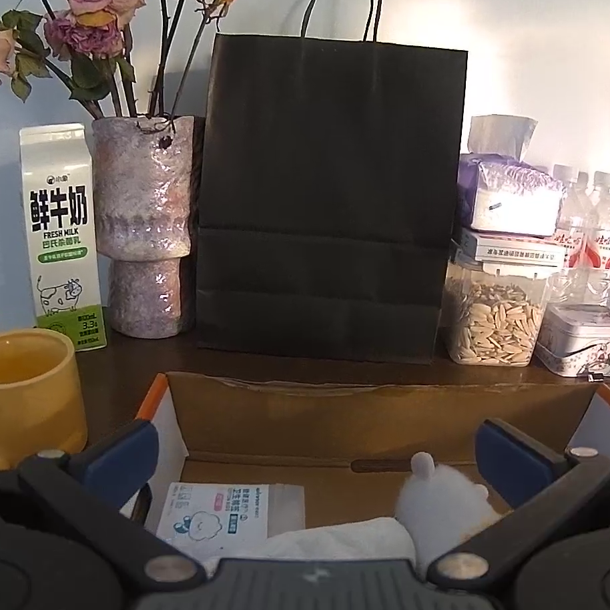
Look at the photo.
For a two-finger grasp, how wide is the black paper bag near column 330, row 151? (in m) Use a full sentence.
The real width of the black paper bag near column 330, row 151 is roughly 0.247 m.

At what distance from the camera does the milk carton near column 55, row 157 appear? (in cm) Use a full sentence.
The range from the camera to the milk carton near column 55, row 157 is 41.6 cm.

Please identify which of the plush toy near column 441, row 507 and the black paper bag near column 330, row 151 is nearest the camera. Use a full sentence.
Weighing the plush toy near column 441, row 507 against the black paper bag near column 330, row 151 for camera distance, the nearer is the plush toy.

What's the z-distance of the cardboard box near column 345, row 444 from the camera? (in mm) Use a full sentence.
The distance from the camera to the cardboard box near column 345, row 444 is 341 mm.

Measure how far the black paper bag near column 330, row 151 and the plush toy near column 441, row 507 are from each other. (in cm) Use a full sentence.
The distance separating the black paper bag near column 330, row 151 and the plush toy near column 441, row 507 is roughly 34.3 cm.

